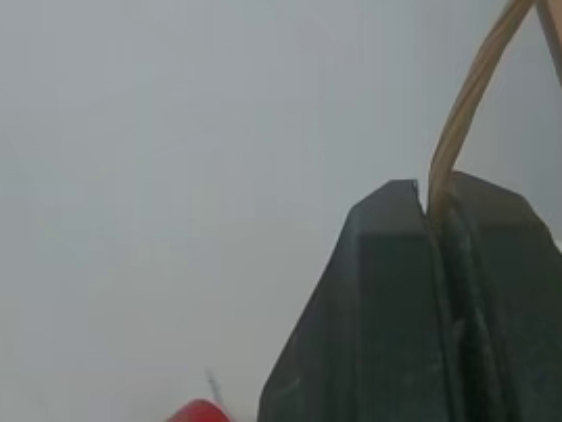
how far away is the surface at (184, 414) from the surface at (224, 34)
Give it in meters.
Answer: Around 0.374 m
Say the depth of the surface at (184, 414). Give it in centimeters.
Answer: Around 66.8 cm
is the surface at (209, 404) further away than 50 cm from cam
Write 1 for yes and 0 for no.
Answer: 1
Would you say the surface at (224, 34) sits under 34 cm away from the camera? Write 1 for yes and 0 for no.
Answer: 0
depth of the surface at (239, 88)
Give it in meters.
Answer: Around 0.828 m
